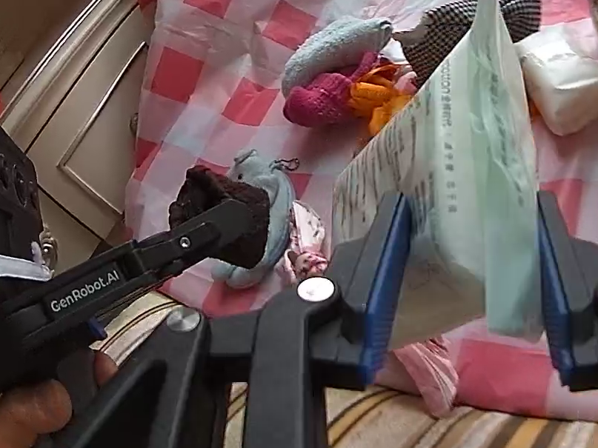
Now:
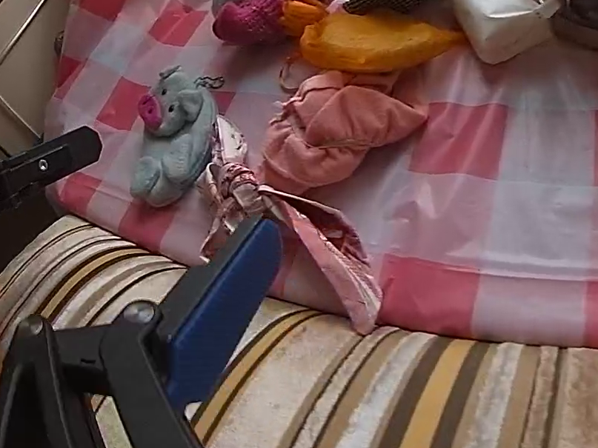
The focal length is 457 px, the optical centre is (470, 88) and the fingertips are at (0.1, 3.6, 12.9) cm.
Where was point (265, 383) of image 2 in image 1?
out of view
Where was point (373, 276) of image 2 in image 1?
[450, 360]
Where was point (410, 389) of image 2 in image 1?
out of view
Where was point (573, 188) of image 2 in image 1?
out of view
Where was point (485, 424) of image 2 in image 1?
out of view
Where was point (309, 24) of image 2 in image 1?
[378, 105]
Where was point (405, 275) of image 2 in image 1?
[481, 358]
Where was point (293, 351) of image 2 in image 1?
[367, 435]
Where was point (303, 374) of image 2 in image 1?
out of view
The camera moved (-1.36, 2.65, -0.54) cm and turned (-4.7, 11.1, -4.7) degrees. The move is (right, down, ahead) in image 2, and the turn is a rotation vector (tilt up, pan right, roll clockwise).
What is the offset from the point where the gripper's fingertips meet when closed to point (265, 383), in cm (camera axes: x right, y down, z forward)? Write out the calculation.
Same point in image 1: out of view, so can't triangulate
Depth ≈ 15.2 cm
Right of the camera ≈ -8.9 cm
Down from the camera ≈ 12.8 cm
From the fingertips = (right, down, depth) - fingertips = (-8.9, 12.8, 15.2) - (0.1, 3.6, 12.9) = (-9.0, 9.2, 2.3) cm
Between the fingers? no
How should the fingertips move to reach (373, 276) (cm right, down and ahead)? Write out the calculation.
Same point in image 1: (450, 360)
Lens distortion: too large to triangulate
Depth ≈ 23.1 cm
Right of the camera ≈ -5.3 cm
Down from the camera ≈ 10.3 cm
From the fingertips = (right, down, depth) - fingertips = (-5.3, 10.3, 23.1) - (0.1, 3.6, 12.9) = (-5.4, 6.7, 10.2) cm
Between the fingers? no
